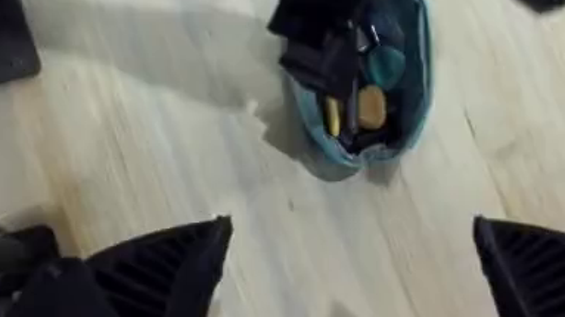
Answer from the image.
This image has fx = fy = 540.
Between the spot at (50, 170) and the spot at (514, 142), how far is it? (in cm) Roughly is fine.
45 cm
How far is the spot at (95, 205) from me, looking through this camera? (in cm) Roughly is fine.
49 cm
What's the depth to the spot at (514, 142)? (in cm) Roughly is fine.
56 cm
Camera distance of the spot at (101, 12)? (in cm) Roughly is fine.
53 cm
